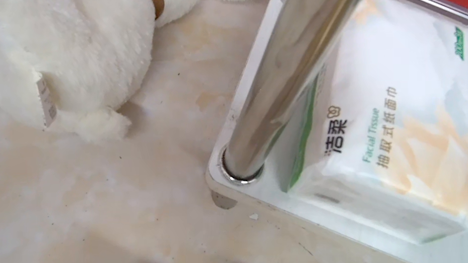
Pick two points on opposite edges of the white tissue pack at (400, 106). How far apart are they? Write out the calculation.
Physical size ≈ 13.8 cm
Edges: (377, 228), (420, 9)
Size in pixels = √((420 − 377)² + (228 − 9)²) = 223 px
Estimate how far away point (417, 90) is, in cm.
19.0
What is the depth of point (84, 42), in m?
0.213
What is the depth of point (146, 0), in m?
0.258
